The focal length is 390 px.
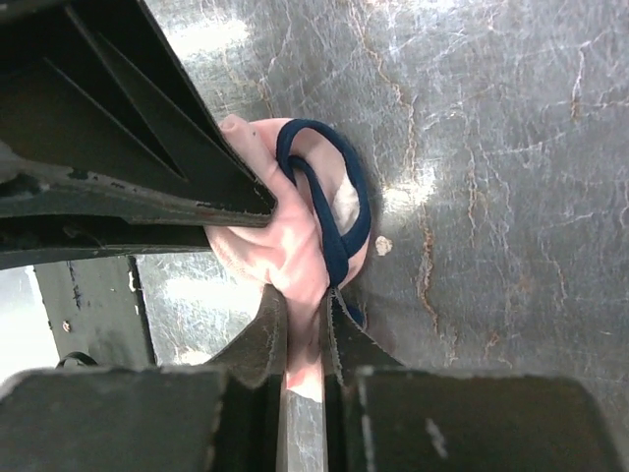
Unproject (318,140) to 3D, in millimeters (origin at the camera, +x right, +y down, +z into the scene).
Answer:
(2, -35, 140)

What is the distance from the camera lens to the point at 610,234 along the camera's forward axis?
0.349 ft

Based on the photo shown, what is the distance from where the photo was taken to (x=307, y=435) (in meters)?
0.192

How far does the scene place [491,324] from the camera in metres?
0.130

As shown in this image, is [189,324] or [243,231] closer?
[243,231]

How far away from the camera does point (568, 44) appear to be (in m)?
0.100

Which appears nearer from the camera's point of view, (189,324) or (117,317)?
(189,324)

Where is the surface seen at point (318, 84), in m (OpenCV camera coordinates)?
(0.002, -0.054, 0.137)

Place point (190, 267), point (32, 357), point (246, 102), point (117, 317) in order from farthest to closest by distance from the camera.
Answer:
point (32, 357) > point (117, 317) > point (190, 267) > point (246, 102)

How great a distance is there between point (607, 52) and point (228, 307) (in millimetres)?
173

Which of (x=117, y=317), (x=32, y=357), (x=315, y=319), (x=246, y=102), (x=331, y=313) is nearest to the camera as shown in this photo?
(x=331, y=313)

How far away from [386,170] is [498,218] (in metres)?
0.039

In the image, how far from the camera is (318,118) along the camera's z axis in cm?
14.0

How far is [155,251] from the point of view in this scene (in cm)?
12.5

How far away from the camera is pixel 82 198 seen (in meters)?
0.083

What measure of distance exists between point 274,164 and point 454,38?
0.070 m

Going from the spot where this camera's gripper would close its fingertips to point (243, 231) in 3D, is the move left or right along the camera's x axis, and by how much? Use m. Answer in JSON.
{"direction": "left", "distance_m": 0.022}

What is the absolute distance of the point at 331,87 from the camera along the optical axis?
13.5cm

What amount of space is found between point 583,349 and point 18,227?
0.538 feet

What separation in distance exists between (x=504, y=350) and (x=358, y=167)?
0.264 feet

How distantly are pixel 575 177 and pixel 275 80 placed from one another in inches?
4.12

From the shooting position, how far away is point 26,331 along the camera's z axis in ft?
1.062

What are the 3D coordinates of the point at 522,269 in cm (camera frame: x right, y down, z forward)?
(6.6, 1.0, 12.1)

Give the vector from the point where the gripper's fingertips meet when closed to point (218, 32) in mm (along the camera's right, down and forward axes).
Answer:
(-35, -102, 2)

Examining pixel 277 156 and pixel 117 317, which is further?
pixel 117 317

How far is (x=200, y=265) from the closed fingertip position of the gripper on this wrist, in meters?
0.073

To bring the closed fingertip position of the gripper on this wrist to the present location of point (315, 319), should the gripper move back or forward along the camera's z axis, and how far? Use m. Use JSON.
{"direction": "back", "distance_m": 0.022}
